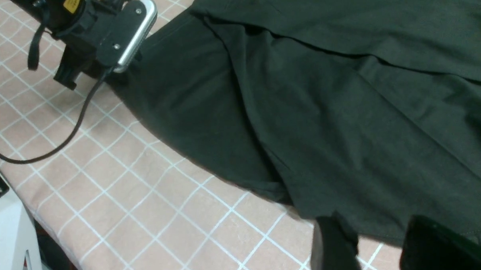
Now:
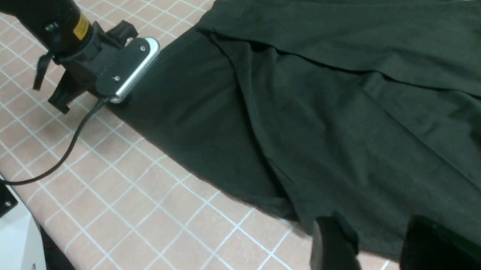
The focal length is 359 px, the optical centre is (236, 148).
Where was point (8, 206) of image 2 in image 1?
[0, 192]
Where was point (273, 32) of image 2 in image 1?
[268, 15]
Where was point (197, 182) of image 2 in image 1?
[191, 166]
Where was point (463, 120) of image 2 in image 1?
[457, 104]
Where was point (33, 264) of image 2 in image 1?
[26, 250]
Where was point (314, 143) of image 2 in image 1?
[309, 127]
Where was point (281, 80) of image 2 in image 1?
[276, 64]
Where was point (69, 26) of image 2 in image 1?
moved
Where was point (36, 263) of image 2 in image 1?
[29, 249]
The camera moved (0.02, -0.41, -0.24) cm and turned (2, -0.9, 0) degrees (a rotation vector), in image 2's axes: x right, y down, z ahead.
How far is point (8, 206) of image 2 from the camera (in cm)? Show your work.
Match in image 1: (0, 192)
Lens distortion: small
Corrected for the turn = (0, 192) rotated by (-2, 0.9, 0) degrees = (7, 204)
Parallax in y = 204 - 206 = -2 px, too small to triangulate
Depth ≈ 47.4 cm
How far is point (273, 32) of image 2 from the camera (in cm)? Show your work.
Match in image 1: (268, 15)
Lens distortion: small
Corrected for the turn = (268, 15) rotated by (-2, 0.9, 0) degrees = (273, 29)
Parallax in y = 29 - 32 = -3 px, too small to triangulate
Depth ≈ 59.4 cm
